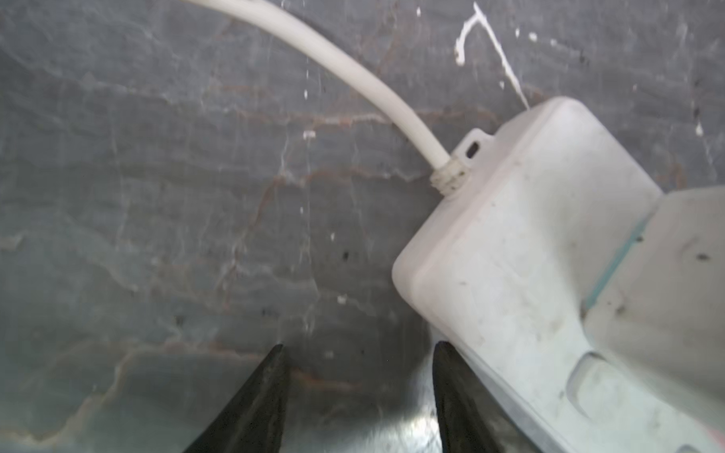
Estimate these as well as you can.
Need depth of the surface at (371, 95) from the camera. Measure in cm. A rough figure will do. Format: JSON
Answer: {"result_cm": 10}
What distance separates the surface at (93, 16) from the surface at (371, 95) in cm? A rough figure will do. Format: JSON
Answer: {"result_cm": 10}
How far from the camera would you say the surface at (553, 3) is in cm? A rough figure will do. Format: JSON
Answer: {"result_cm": 11}
